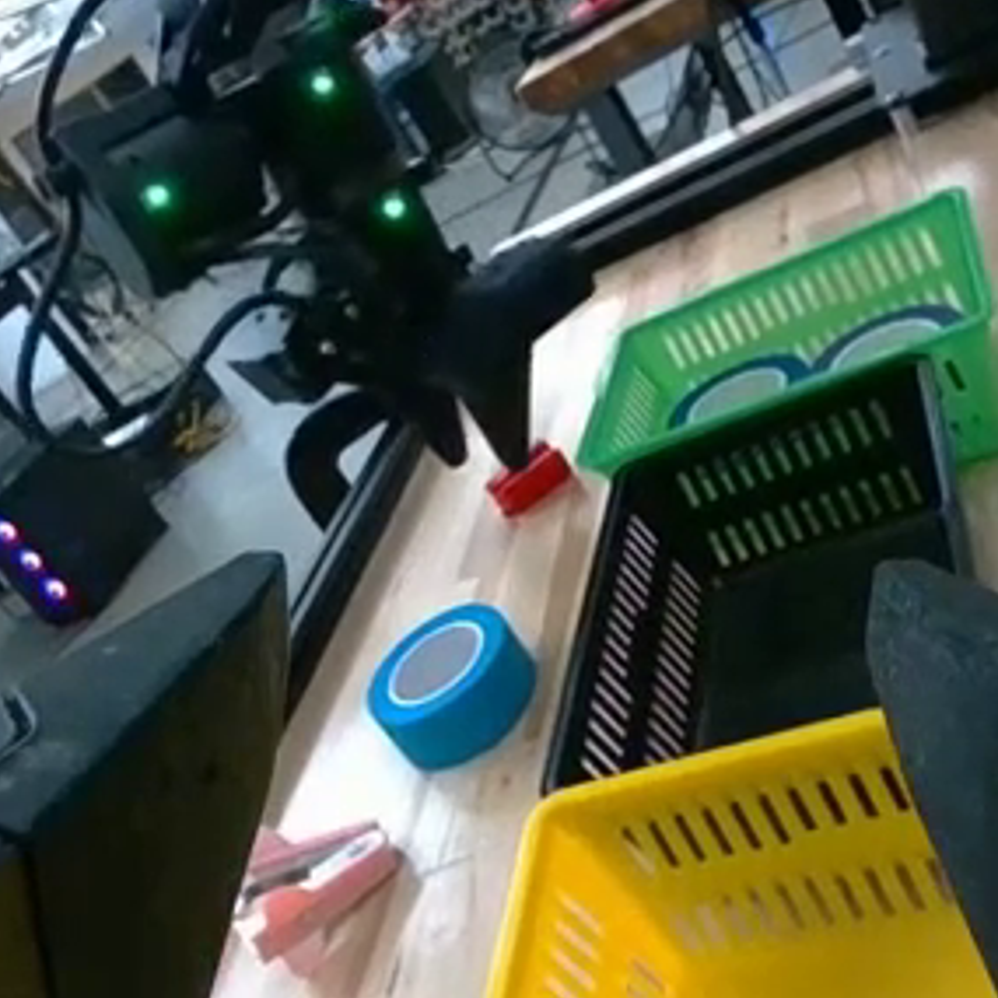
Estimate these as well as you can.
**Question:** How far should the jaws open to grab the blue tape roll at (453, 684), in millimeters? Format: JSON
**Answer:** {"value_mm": 58}

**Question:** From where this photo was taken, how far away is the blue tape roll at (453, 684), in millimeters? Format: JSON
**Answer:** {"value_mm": 408}

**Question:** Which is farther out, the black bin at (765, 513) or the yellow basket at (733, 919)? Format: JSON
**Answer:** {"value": "black bin"}

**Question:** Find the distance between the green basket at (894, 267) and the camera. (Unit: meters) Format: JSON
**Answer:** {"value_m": 0.454}

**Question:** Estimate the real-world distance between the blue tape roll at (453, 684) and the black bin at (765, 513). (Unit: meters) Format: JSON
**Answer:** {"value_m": 0.126}

